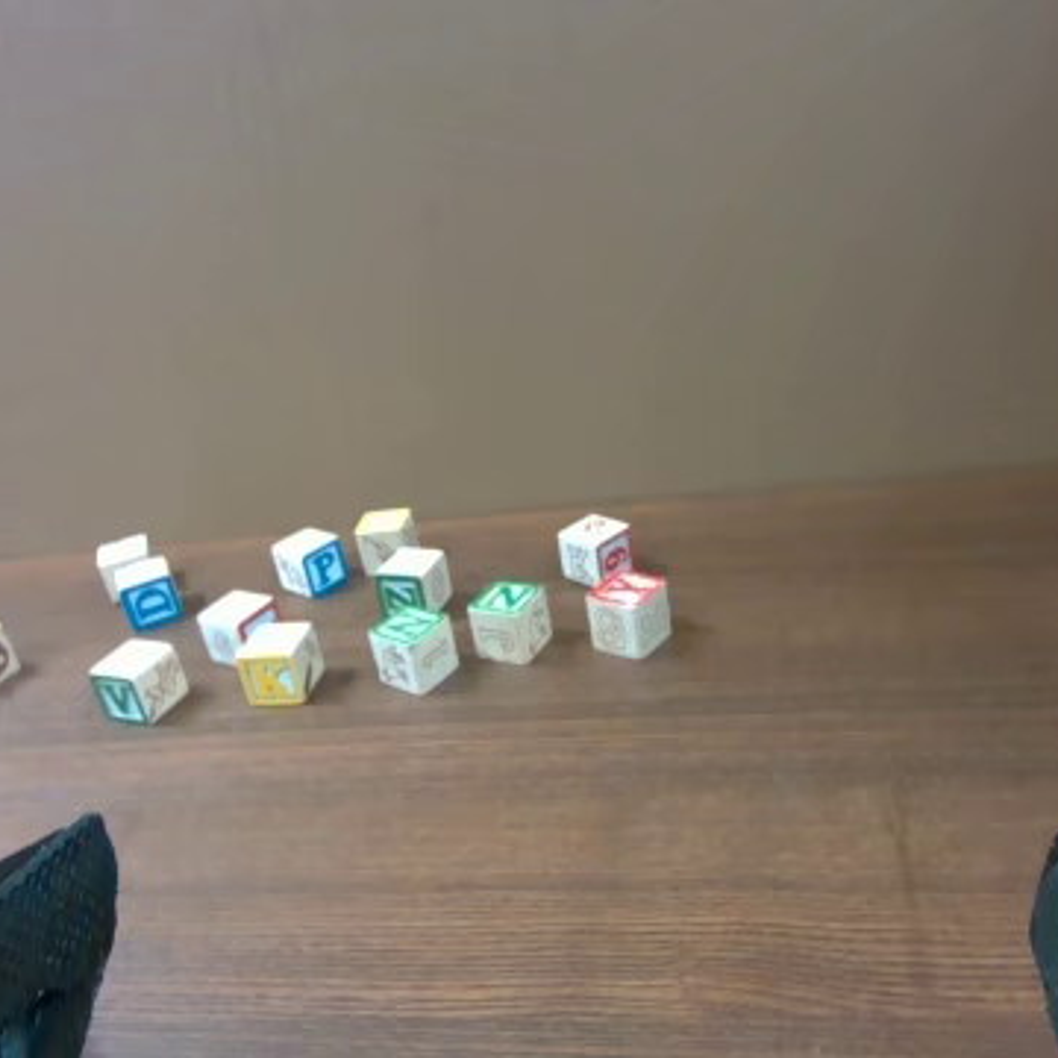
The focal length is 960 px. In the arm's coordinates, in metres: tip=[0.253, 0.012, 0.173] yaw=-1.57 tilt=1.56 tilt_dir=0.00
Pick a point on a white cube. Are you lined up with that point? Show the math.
White cube: at (136, 677)
Spot straight below the gripper: below the image
Offset right in the image ≈ -0.239 m
Offset up in the image ≈ 0.317 m
Image right, in the arm's axes = (cos(yaw), sin(yaw)) = (cos(-1.57), sin(-1.57)) = (0.001, -1.000)
Image up, in the arm's axes = (-sin(yaw), cos(yaw)) = (1.000, 0.001)
Move = offset right × image right + offset up × image up = -0.239 × (0.001, -1.000) + 0.317 × (1.000, 0.001) = (0.317, 0.239) m
Goal = tip + move = (0.253, 0.012) + (0.317, 0.239) = (0.570, 0.251) m
Length of the move = √(0.317² + 0.239²) = 0.397 m
Lined up (within 0.02 m)? 0.397 ≥ 0.02, so no
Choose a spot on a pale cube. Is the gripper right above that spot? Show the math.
Pale cube: at (412, 642)
Spot straight below the gripper: below the image
Offset right in the image ≈ -0.101 m
Offset up in the image ≈ 0.319 m
Image right, in the arm's axes = (cos(yaw), sin(yaw)) = (cos(-1.57), sin(-1.57)) = (0.001, -1.000)
Image up, in the arm's axes = (-sin(yaw), cos(yaw)) = (1.000, 0.001)
Move = offset right × image right + offset up × image up = -0.101 × (0.001, -1.000) + 0.319 × (1.000, 0.001) = (0.319, 0.101) m
Goal = tip + move = (0.253, 0.012) + (0.319, 0.101) = (0.572, 0.113) m
Length of the move = √(0.319² + 0.101²) = 0.335 m
Lined up (within 0.02 m)? 0.335 ≥ 0.02, so no
